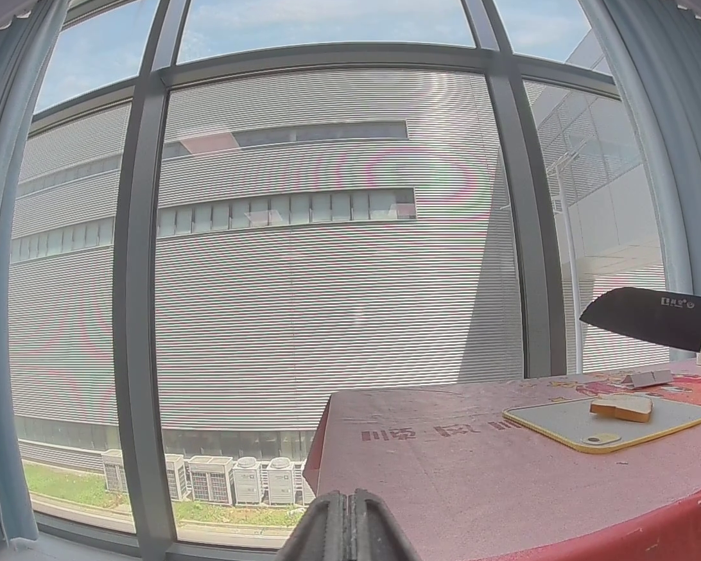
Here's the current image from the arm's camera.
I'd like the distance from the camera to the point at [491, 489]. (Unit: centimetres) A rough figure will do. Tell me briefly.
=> The point at [491, 489] sits 22 cm from the camera.
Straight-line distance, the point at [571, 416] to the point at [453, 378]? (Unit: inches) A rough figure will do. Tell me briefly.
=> The distance of the point at [571, 416] from the point at [453, 378] is about 31 in.
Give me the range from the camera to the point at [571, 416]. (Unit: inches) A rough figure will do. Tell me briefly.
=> Measured from the camera, the point at [571, 416] is 15 in away.
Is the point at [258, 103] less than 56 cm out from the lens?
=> No
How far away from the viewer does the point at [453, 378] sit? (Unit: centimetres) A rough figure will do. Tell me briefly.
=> Along the camera's viewing axis, the point at [453, 378] is 114 cm out.
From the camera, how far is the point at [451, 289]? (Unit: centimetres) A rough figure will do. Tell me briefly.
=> The range from the camera to the point at [451, 289] is 119 cm.
